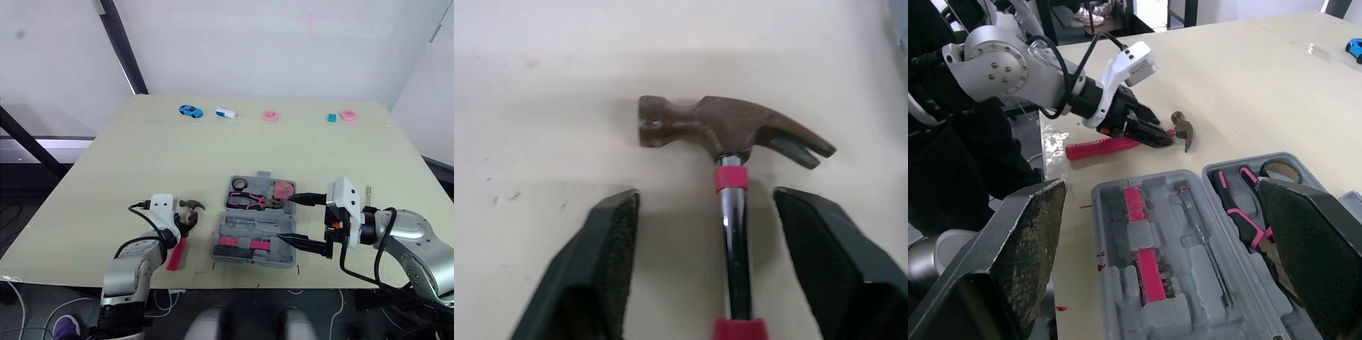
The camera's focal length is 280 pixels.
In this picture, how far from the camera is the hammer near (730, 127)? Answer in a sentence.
The range from the camera to the hammer near (730, 127) is 4.0 inches.

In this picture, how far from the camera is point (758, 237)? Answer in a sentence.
The range from the camera to point (758, 237) is 3.8 inches.

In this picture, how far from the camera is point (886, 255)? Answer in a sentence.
The range from the camera to point (886, 255) is 2.4 inches.

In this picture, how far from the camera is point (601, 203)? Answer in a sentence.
The range from the camera to point (601, 203) is 3.6 inches.

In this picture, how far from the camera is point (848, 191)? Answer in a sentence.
The range from the camera to point (848, 191) is 4.2 inches.

